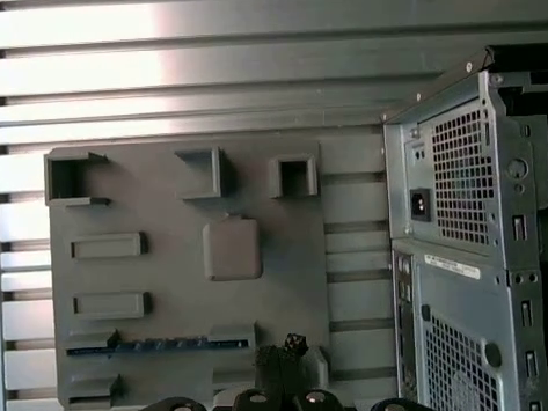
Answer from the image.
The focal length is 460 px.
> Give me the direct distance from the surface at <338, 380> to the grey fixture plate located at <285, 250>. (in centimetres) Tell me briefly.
Roughly 11.4 centimeters in a straight line.
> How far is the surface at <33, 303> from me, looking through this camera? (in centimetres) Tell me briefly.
Close to 36.3 centimeters.
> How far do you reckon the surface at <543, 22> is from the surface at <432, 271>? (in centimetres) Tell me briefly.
I'd say 25.1 centimeters.
